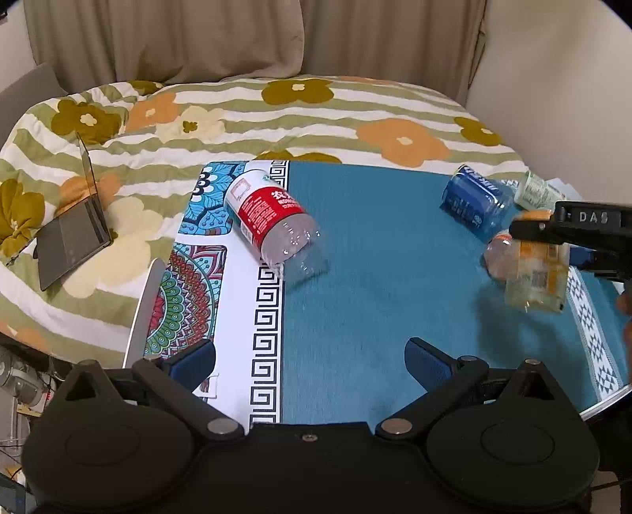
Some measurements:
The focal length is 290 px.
Query: Are the camera and the blue-labelled cup @ [476, 204] separated by more than 75 cm? Reply YES or NO.
Result: NO.
Query: From the camera, how far is the red-labelled cup @ [269, 218]? No need to be exact.
Result: 27 cm.
Query: Say which is nearer to the lens: the desk @ [379, 277] or the spot at pixel [84, 384].
Result: The spot at pixel [84, 384].
Query: What depth would a depth sensor at the camera report for the spot at pixel [364, 66]? No need to be exact.
Result: 118 cm.
Query: Could you estimate how far the spot at pixel [365, 121] is from the camera? No need to be exact.
Result: 85 cm.
